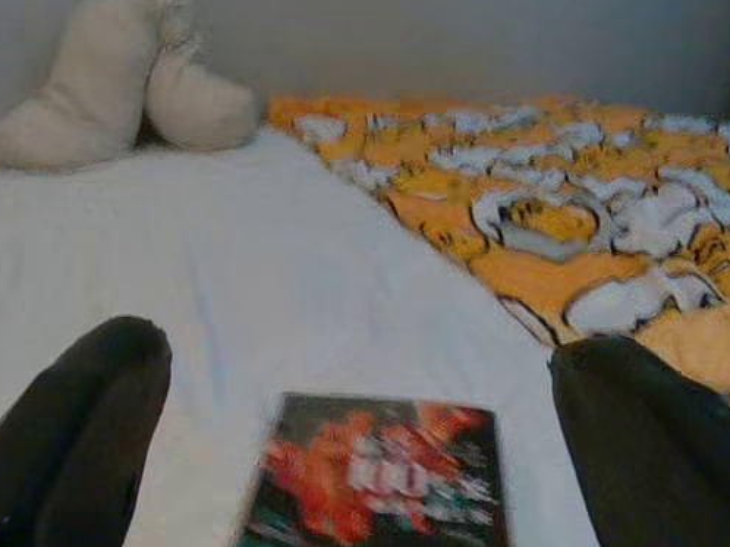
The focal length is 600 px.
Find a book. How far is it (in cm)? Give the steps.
Position in the image: (373, 522)
Edges: (246, 523), (504, 523)
Size in the image = 504 - 246 = 258 px
Physical size: about 13.4 cm
Distance = focal length * physical size / size in the image = 600 * 13.4 / 258 = 31.2 cm
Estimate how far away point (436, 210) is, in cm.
73.1
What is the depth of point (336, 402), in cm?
39.2
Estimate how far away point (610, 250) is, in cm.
60.0
